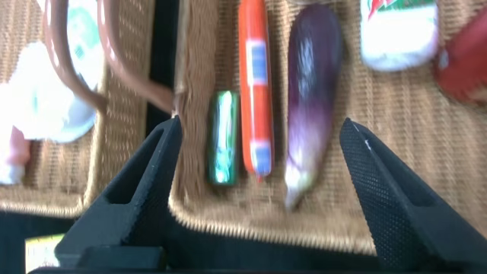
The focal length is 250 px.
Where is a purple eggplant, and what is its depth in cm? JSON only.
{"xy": [312, 84], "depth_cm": 19.5}
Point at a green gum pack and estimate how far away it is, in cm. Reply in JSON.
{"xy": [224, 137], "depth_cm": 22.6}
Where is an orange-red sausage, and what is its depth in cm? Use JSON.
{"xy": [255, 84], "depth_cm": 21.7}
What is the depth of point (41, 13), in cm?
30.6
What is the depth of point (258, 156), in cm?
21.4
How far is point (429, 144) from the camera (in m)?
0.203
